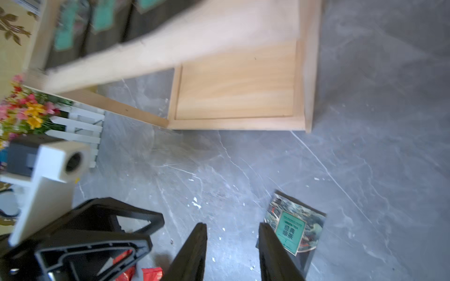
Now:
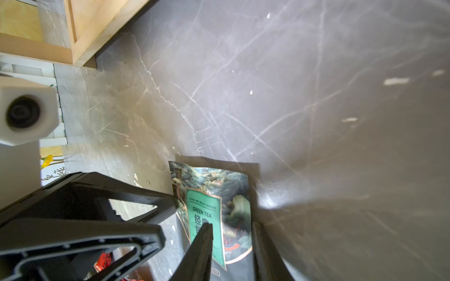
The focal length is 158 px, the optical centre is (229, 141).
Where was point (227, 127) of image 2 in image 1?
[267, 181]
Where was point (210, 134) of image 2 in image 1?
[258, 183]
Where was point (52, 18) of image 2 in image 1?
[125, 80]
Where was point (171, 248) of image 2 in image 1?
[219, 243]
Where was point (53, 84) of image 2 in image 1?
[101, 120]
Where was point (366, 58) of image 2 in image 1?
[311, 171]
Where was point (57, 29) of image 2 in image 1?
[128, 89]
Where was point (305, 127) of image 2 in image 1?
[295, 186]
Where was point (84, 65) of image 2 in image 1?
[170, 128]
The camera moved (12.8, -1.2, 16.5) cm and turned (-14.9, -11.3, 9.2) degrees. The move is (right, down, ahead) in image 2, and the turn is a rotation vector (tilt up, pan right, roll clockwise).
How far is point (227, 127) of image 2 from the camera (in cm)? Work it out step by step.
Same point in image 1: (267, 181)
Lens distortion: small
Without the rotation = (267, 181) rotated by (14.9, 11.3, -9.2) degrees = (304, 131)
Parallax in x = 304 − 227 = 77 px
Pixels from centre = 304 − 229 = 75 px
Depth = (focal length × move right − pixels from centre × move ahead) / parallax = (158 × 12.8 − 75 × 16.5) / 77 = (2022.4 − 1237.5) / 77 = 784.9 / 77 = 10.2 cm
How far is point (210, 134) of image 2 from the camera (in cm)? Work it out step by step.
Same point in image 1: (258, 183)
Lens distortion: small
Without the rotation = (258, 183) rotated by (14.9, 11.3, -9.2) degrees = (294, 134)
Parallax in x = 294 − 210 = 84 px
Pixels from centre = 294 − 229 = 65 px
Depth = (focal length × move right − pixels from centre × move ahead) / parallax = (158 × 12.8 − 65 × 16.5) / 84 = (2022.4 − 1072.5) / 84 = 949.9 / 84 = 11.3 cm
